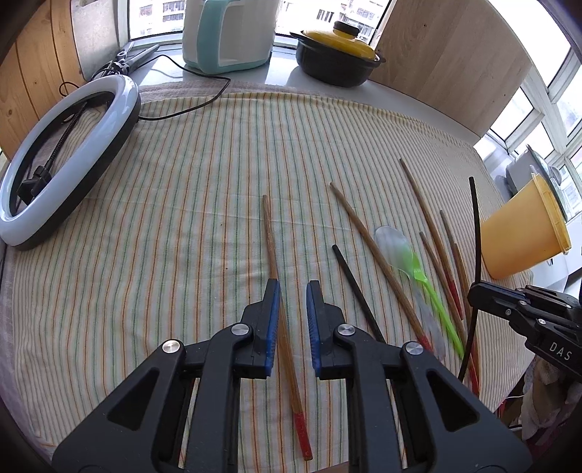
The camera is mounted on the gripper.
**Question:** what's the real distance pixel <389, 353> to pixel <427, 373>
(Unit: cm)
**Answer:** around 1.7 cm

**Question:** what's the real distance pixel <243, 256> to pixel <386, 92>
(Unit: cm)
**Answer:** around 48.1 cm

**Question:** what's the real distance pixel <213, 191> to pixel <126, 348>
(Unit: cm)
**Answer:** around 14.6 cm

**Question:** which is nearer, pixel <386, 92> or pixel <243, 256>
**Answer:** pixel <243, 256>

